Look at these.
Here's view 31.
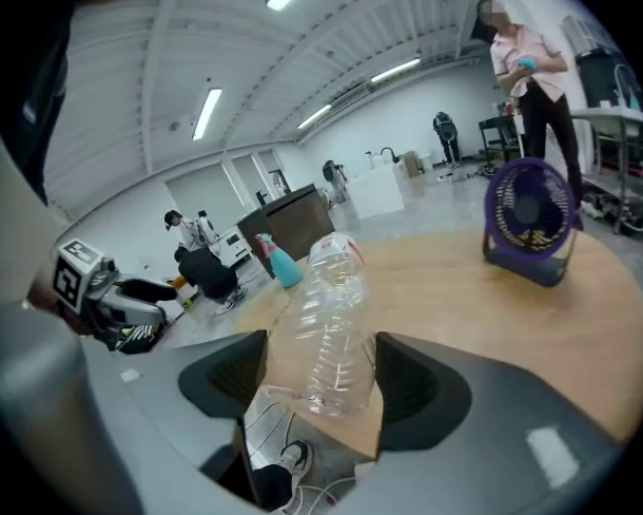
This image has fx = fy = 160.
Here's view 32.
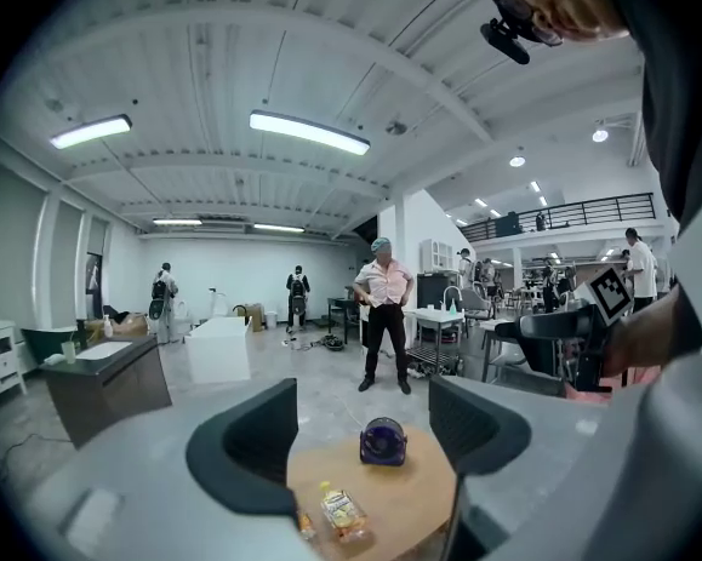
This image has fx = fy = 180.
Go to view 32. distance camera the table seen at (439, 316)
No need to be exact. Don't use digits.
One hundred eighty-eight centimetres.
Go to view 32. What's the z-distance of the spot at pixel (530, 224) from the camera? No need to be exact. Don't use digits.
Four hundred ninety centimetres.
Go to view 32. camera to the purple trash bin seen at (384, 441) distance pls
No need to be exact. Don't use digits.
Fifty centimetres.
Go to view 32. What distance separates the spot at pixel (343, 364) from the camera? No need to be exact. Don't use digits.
Two hundred fifty-three centimetres.
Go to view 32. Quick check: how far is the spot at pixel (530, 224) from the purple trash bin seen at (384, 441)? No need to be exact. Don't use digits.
Eight hundred twenty-six centimetres.
